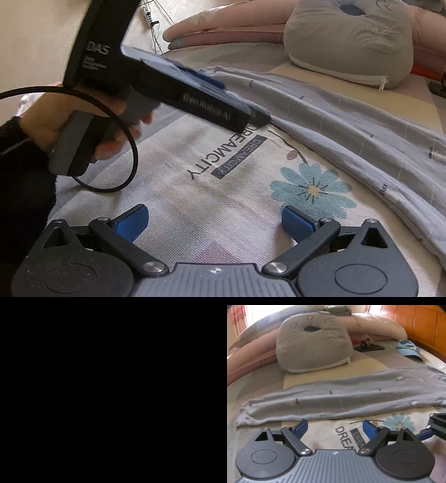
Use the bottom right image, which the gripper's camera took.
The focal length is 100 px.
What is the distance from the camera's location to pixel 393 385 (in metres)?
0.247

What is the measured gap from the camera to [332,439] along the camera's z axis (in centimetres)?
15.4

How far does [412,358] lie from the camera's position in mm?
390

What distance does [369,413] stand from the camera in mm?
186

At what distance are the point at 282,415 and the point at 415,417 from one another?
28.4cm

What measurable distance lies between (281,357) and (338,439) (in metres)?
0.316

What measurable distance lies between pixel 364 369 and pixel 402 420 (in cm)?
20.7

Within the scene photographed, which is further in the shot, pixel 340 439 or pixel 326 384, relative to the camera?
pixel 326 384

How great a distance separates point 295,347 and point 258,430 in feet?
0.918

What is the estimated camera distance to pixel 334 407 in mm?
200

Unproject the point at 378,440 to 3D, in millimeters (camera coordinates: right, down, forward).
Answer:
(34, 34, 71)

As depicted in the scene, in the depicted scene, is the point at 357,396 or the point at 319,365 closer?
the point at 357,396

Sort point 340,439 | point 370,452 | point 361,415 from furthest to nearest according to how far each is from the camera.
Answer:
1. point 361,415
2. point 340,439
3. point 370,452

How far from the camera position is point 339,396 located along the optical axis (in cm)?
20.4

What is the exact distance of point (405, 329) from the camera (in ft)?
2.219

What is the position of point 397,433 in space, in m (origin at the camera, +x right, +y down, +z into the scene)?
(0.062, 0.036, 0.083)

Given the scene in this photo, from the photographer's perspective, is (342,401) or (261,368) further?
(261,368)

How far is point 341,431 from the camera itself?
16.5cm

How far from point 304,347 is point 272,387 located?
16.8cm

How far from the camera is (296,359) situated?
11.91 inches

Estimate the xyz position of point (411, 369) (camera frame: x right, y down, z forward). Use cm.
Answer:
(29.7, -11.1, 30.7)

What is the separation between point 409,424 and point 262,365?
0.683 metres

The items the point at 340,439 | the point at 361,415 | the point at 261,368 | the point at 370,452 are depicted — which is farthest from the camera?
the point at 261,368
